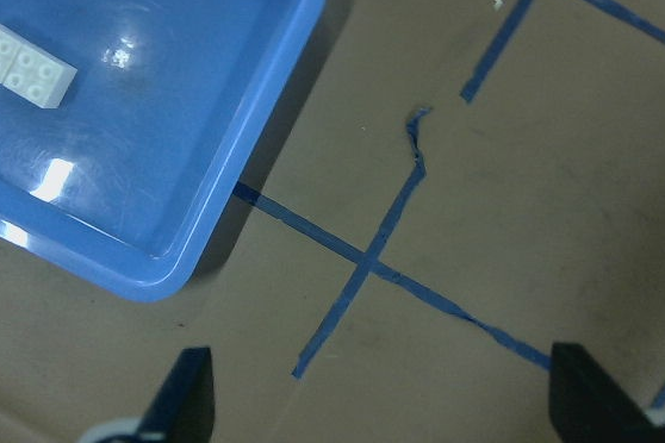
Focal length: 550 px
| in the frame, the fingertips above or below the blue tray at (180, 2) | below |
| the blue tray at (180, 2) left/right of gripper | left |
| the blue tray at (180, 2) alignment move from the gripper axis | left 122 mm; up 145 mm |
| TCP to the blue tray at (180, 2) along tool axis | 238 mm |
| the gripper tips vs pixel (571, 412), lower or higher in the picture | higher |
